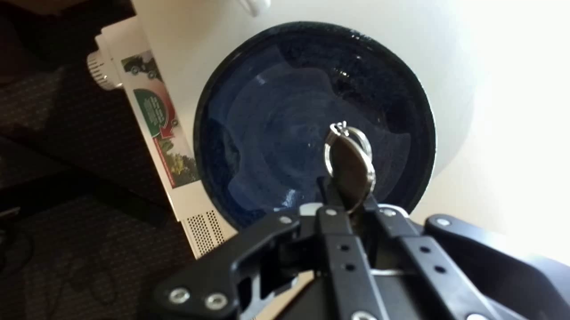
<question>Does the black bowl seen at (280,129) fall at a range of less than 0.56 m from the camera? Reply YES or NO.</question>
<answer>YES.</answer>
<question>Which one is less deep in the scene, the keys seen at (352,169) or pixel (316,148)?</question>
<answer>The keys seen at (352,169).</answer>
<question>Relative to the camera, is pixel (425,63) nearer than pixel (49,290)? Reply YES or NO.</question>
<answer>YES.</answer>
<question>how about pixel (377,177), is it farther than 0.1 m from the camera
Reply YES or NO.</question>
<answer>YES.</answer>
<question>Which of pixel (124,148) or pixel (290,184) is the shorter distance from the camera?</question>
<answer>Pixel (290,184).</answer>
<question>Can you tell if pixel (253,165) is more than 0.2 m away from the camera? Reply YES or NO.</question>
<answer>YES.</answer>
